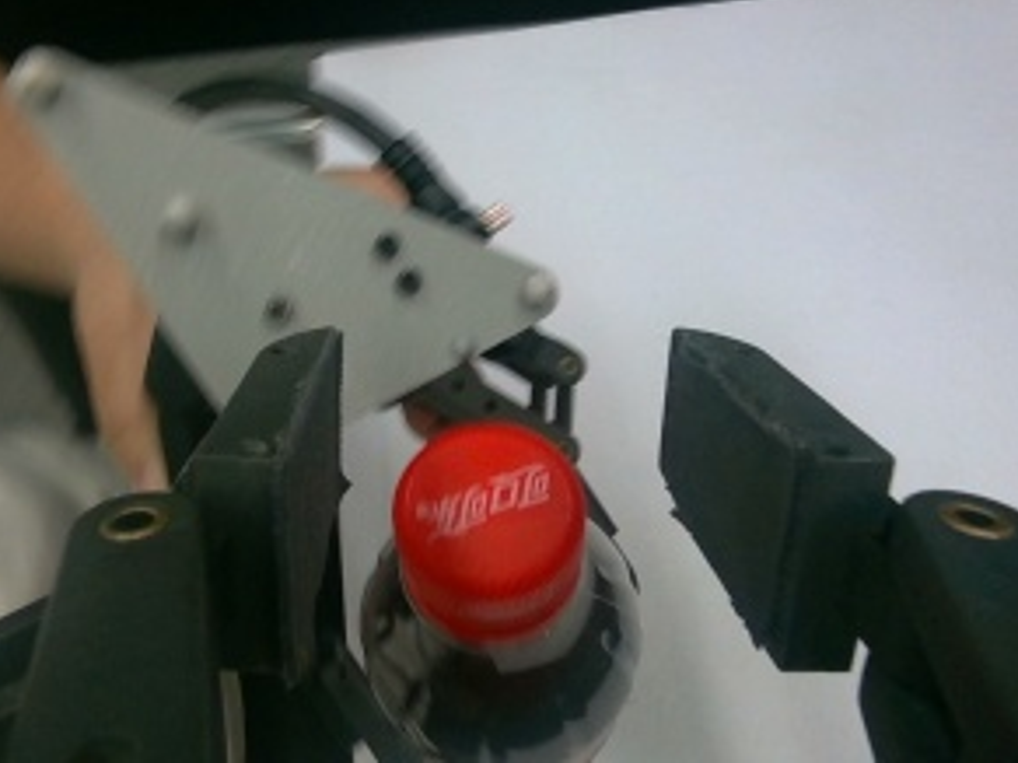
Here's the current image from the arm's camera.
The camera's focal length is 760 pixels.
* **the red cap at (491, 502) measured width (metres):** 0.031
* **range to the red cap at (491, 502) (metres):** 0.128
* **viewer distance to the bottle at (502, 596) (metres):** 0.121
